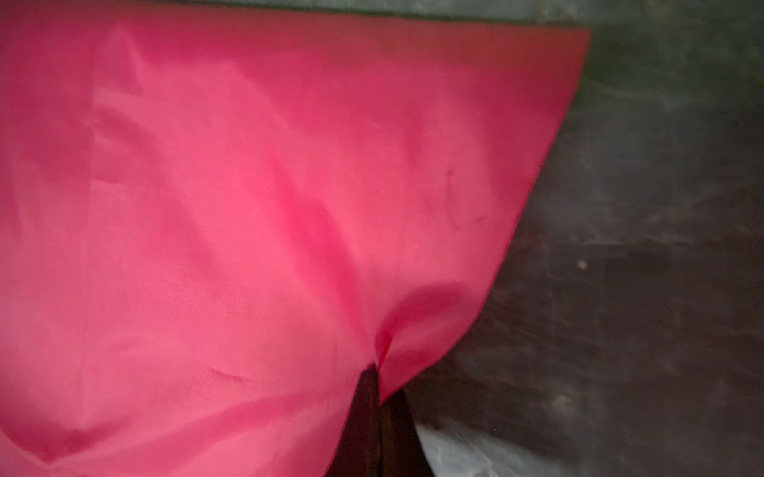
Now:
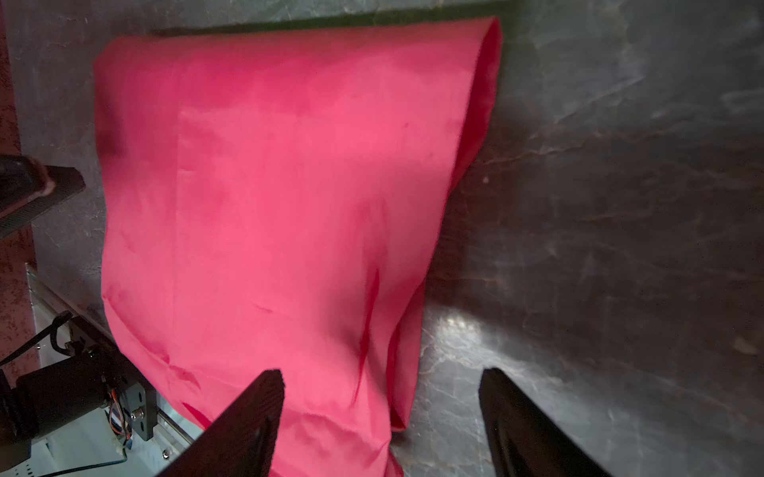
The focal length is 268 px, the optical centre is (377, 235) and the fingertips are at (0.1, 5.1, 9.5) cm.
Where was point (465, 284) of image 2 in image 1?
[542, 395]
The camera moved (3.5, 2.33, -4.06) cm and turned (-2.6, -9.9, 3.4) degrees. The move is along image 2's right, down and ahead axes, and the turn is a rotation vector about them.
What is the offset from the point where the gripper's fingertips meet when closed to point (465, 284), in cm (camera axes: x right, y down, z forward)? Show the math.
In image 1: (542, 395)
Lens distortion: small
Corrected for the turn = (542, 395) rotated by (2.6, 9.9, -3.4) degrees = (619, 387)
Disparity in x = 619 - 465 = 154 px
Pixels from centre = 619 - 377 = 242 px
Depth = (focal length * move right - pixels from centre * move ahead) / disparity = (268 * 3.5 - 242 * (-4.06)) / 154 = (938 - (-982.52)) / 154 = 1920.52 / 154 = 12.5 cm
Right of the camera: about 4.1 cm
Down from the camera: about 2.1 cm
Offset = (right, down, depth) - fingertips = (4.1, 2.1, 12.5) - (0.1, 5.1, 9.5) = (4.0, -3.0, 3.0) cm
Would closing now pinch that exact spot? no
